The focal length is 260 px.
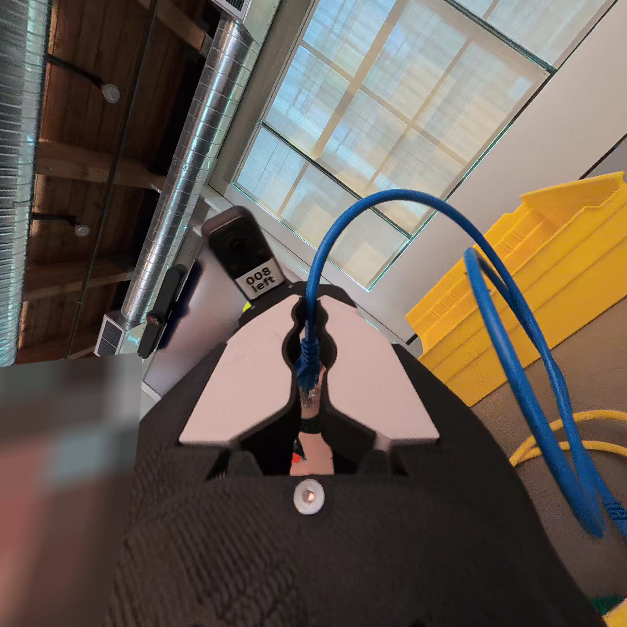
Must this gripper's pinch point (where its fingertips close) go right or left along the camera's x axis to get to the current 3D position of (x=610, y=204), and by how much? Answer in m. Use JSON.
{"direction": "right", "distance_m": 0.280}

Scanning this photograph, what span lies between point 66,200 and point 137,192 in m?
0.671

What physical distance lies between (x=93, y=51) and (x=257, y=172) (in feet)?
4.863

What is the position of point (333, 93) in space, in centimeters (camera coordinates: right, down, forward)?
(19.7, -212.6, 254.3)

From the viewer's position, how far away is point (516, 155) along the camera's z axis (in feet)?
7.292

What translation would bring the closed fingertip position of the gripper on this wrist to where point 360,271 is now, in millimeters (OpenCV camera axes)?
(533, -473, 2837)

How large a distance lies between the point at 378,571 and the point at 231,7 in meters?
2.773

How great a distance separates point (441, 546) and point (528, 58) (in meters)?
3.335

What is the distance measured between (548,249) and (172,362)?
2.346 meters

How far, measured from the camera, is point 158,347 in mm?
2118

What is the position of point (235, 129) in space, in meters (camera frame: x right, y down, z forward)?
(-0.842, -1.990, 2.845)

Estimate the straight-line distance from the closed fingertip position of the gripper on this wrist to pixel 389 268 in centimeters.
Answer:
282.9

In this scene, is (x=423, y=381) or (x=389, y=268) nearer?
(x=423, y=381)

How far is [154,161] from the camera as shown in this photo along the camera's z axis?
2793 millimetres

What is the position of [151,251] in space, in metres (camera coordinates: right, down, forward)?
(-1.710, -0.653, 2.775)

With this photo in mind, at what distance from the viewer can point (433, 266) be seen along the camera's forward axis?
2.667 m

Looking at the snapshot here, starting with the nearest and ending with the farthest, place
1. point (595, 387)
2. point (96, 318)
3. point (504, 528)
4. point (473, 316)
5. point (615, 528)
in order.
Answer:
point (504, 528) → point (615, 528) → point (595, 387) → point (473, 316) → point (96, 318)

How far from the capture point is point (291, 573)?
41mm

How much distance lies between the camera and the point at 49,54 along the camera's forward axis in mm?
1745

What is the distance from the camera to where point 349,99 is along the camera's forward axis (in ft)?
8.273

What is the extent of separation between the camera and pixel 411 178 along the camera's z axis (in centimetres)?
256.3

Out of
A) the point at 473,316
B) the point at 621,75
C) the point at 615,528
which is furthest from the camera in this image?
the point at 621,75

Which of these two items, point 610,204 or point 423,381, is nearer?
point 423,381

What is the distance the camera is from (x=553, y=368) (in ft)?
0.528

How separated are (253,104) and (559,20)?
257.3cm

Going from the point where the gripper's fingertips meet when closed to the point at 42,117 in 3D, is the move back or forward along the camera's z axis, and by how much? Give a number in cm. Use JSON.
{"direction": "forward", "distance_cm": 178.2}

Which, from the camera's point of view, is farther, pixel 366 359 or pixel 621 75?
pixel 621 75
